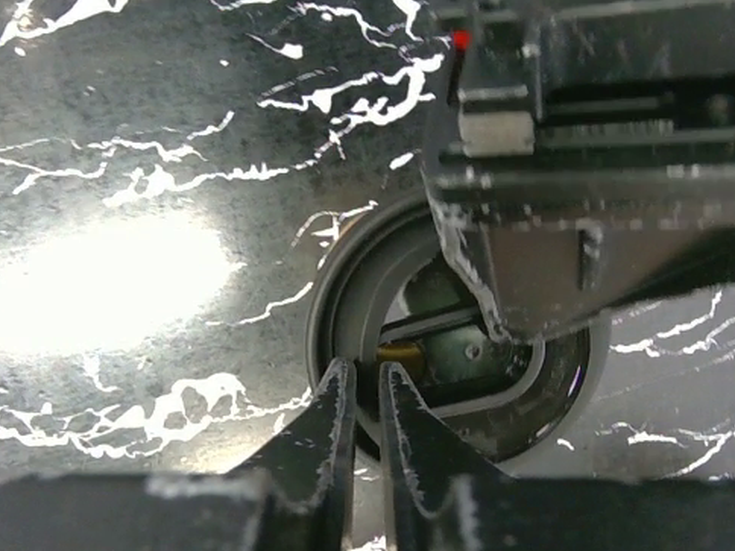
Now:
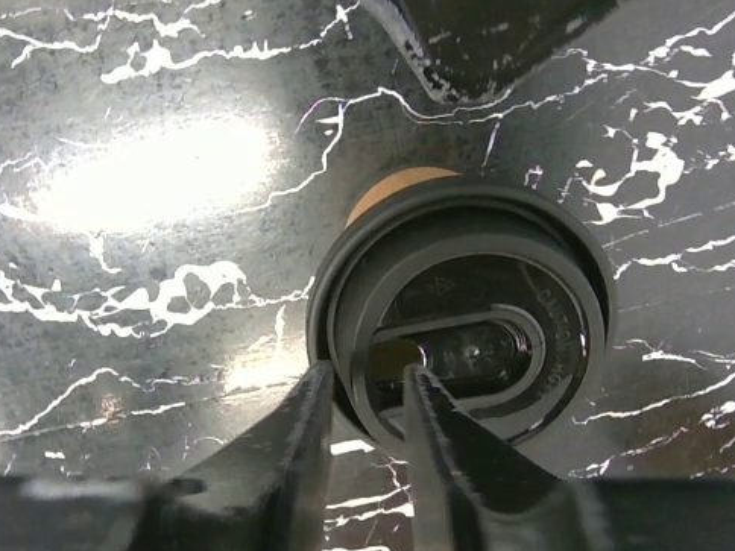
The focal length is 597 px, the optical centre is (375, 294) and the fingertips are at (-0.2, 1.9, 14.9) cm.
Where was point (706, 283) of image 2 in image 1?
[678, 365]
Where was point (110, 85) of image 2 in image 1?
[112, 208]
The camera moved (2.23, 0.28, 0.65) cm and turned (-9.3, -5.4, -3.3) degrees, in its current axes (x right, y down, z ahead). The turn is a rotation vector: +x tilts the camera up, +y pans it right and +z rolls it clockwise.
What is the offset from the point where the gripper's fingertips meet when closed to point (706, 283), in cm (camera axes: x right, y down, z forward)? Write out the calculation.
In image 1: (678, 365)
Lens distortion: small
Corrected for the turn = (678, 365) rotated by (9.3, 5.4, 3.3) degrees = (747, 289)
Shift in x = 747 - 706 = 41 px
Pixels from centre = 747 - 375 = 372 px
Depth = (focal length * move right - pixels from centre * move ahead) / shift = (597 * 2.23 - 372 * 0.65) / 41 = (1331.31 - 241.8) / 41 = 1089.51 / 41 = 26.6 cm
Right of the camera ~ 14.9 cm
Down from the camera ~ -0.5 cm
Offset = (right, down, depth) - fingertips = (14.9, -0.5, 26.6) - (-0.2, 1.9, 14.9) = (15.1, -2.4, 11.7) cm
Would the fingertips close on that exact spot? no
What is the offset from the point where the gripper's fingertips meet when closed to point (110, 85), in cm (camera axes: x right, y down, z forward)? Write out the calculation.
In image 1: (112, 208)
Lens distortion: small
Corrected for the turn = (112, 208) rotated by (9.3, 5.4, 3.3) degrees = (176, 97)
Shift in x = 176 - 110 = 66 px
Pixels from centre = 176 - 375 = -199 px
Depth = (focal length * move right - pixels from centre * move ahead) / shift = (597 * 2.23 - (-199) * 0.65) / 66 = (1331.31 - (-129.35)) / 66 = 1460.66 / 66 = 22.1 cm
Right of the camera = (x - centre x) * depth / focal length = (110 - 375) * 22.1 / 597 = -9.8 cm
Down from the camera = (y - centre y) * depth / focal length = (85 - 294) * 22.1 / 597 = -7.7 cm
Offset = (right, down, depth) - fingertips = (-9.8, -7.7, 22.1) - (-0.2, 1.9, 14.9) = (-9.6, -9.6, 7.2) cm
Would the fingertips close on that exact spot? no
